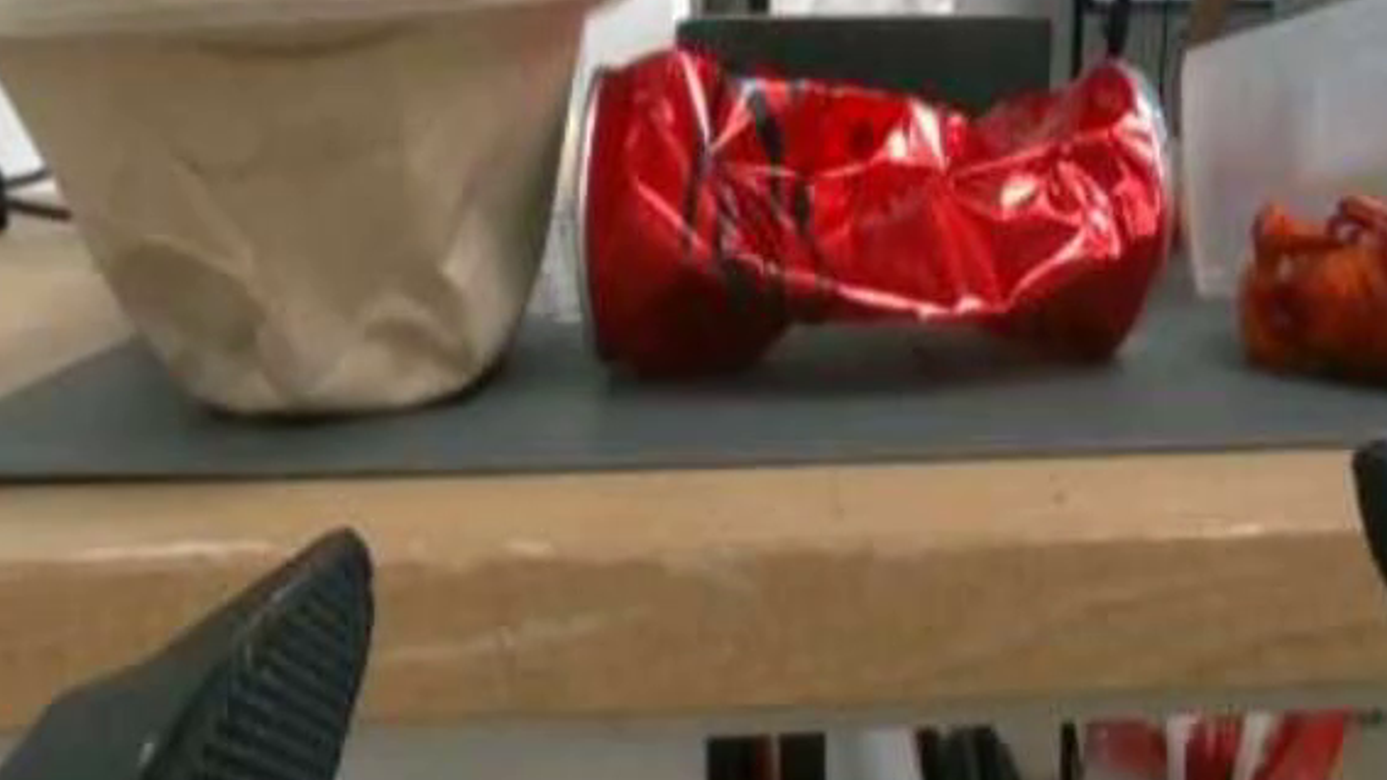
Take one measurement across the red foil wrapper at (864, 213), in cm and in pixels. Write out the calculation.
Real size ≈ 13.1 cm
Endpoints: (580, 213), (1175, 213)
Size in the image = 1175 − 580 = 595 px
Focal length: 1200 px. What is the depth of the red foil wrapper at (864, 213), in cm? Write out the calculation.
Distance from the camera = focal length × real size / size in the image = 1200 × 13.1 / 595 = 26.4 cm
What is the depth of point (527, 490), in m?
0.213
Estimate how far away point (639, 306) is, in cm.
26.1
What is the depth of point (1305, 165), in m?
0.326
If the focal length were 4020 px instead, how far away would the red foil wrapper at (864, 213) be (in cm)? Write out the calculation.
Distance from the camera = focal length × real size / size in the image = 4020 × 13.1 / 595 = 88.5 cm
